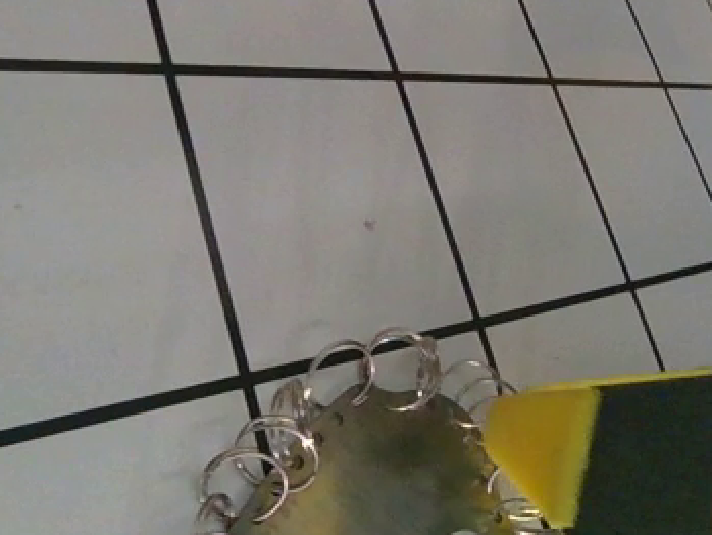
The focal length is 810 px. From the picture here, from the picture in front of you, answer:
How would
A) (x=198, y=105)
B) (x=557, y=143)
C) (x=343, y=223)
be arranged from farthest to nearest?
(x=557, y=143), (x=343, y=223), (x=198, y=105)

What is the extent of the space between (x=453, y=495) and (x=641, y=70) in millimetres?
273

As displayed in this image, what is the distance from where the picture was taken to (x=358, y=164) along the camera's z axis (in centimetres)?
28.7

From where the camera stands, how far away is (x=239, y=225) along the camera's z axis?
9.82 inches

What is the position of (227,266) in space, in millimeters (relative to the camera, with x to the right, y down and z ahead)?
(-39, -1, 242)

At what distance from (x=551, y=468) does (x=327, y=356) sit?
0.262 ft

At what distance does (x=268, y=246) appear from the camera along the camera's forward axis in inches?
9.98

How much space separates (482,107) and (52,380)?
0.698 feet

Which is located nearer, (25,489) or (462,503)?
(25,489)

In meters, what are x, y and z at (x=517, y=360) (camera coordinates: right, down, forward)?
(0.059, 0.033, 0.305)

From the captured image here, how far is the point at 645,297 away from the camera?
36.7 cm

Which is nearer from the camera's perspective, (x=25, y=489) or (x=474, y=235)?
(x=25, y=489)

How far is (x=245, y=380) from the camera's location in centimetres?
23.5

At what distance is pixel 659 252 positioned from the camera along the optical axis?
1.265 ft

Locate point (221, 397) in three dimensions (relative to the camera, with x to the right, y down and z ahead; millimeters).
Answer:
(-38, 36, 229)

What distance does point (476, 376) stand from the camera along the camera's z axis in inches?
11.43

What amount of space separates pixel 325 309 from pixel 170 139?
7.2 cm

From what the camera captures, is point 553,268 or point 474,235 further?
point 553,268

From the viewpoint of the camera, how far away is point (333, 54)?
0.30 meters

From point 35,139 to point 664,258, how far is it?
29.0cm

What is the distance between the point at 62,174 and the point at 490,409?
13.5 cm

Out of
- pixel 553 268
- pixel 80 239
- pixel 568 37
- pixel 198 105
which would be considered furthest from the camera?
pixel 568 37

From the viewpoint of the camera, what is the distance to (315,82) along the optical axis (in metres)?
0.29
